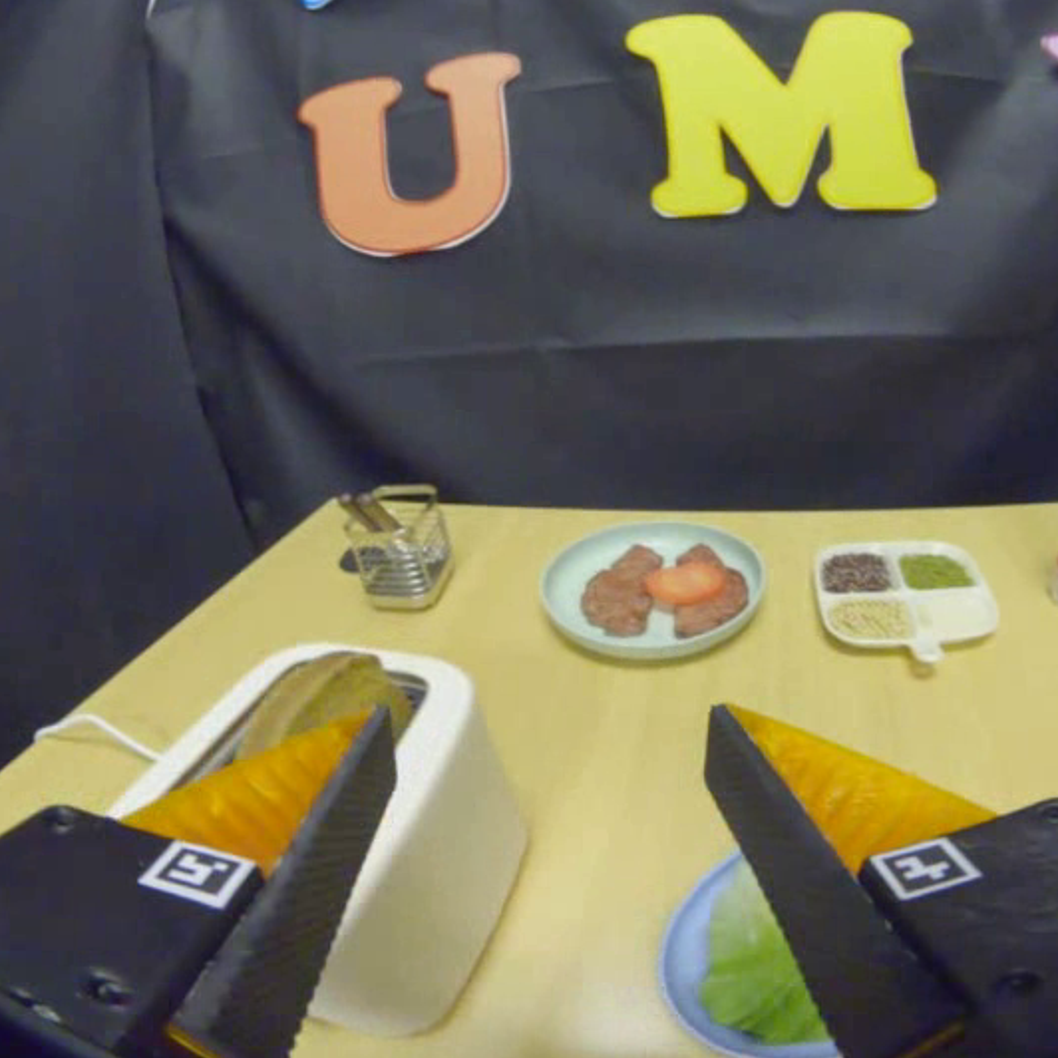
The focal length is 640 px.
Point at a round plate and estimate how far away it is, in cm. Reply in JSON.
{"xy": [671, 537], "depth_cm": 62.9}
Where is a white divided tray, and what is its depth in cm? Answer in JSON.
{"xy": [953, 611], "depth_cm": 45.6}
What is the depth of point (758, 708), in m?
0.409
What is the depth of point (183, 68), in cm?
69.6
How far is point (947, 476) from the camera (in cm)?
75.4
